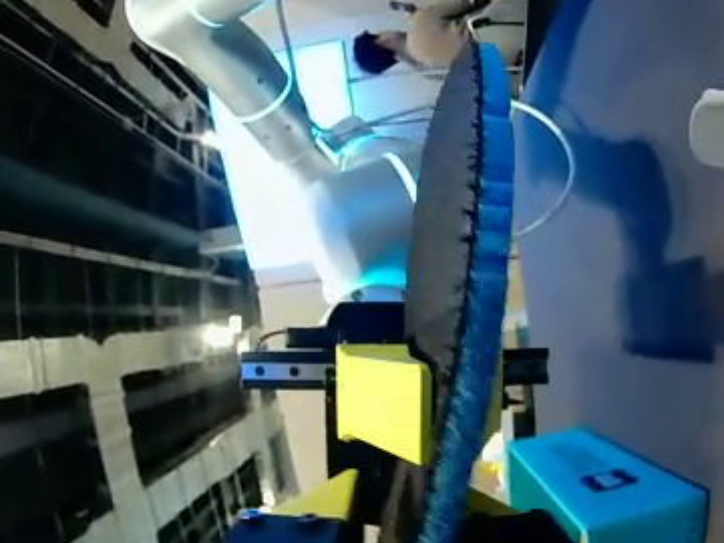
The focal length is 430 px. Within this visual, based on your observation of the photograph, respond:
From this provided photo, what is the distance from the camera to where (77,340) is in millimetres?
3580

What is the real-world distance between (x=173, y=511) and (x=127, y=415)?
1.348m

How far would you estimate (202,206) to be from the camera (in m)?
5.831

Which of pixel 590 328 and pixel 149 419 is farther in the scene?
pixel 149 419

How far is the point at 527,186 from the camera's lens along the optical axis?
32.24 inches

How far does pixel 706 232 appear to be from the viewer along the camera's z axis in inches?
11.25

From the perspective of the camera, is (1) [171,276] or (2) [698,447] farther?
(1) [171,276]

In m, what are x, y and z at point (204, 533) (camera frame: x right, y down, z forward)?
(-2.157, 3.349, 4.522)

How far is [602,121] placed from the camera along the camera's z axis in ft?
1.512

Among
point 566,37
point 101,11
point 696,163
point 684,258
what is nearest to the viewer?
point 696,163

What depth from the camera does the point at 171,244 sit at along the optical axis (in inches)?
203.16

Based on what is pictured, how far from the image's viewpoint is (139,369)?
4.349 meters

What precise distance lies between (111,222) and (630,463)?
199.44 inches

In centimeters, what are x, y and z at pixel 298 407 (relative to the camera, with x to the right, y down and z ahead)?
(-39.9, 82.6, 250.6)

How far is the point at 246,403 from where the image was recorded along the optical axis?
606.8cm

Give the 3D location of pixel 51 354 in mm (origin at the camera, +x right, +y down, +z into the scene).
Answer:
(-3013, 708, 3236)

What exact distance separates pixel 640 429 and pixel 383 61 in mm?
1888

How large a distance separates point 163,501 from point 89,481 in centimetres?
113.7

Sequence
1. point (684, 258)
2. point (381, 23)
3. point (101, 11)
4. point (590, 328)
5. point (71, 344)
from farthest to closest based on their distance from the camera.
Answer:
1. point (101, 11)
2. point (71, 344)
3. point (381, 23)
4. point (590, 328)
5. point (684, 258)

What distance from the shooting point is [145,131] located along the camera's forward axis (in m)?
4.836

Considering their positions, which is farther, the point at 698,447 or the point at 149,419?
the point at 149,419

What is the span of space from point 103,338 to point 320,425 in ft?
9.572

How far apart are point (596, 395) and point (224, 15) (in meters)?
0.721
